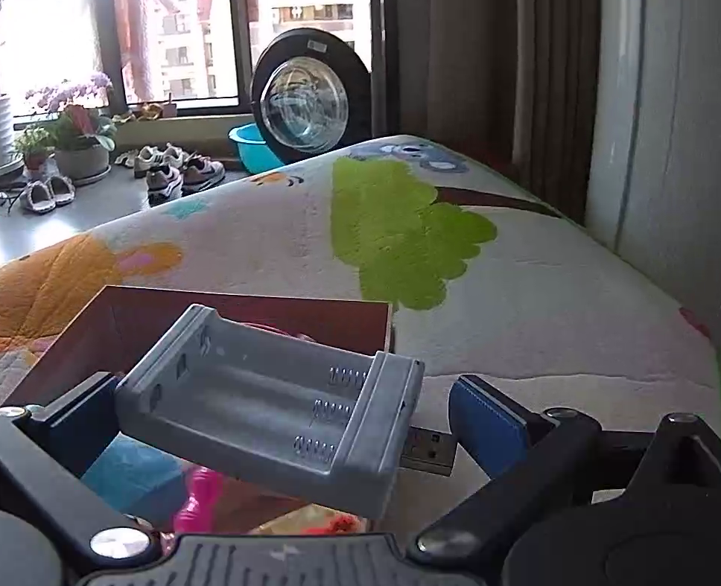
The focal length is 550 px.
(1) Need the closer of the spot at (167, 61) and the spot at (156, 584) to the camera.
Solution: Measured from the camera, the closer of the spot at (167, 61) and the spot at (156, 584) is the spot at (156, 584).
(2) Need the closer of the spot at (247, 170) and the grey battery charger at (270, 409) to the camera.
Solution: Measured from the camera, the closer of the spot at (247, 170) and the grey battery charger at (270, 409) is the grey battery charger at (270, 409).
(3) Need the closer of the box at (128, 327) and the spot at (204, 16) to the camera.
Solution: Measured from the camera, the closer of the box at (128, 327) and the spot at (204, 16) is the box at (128, 327).
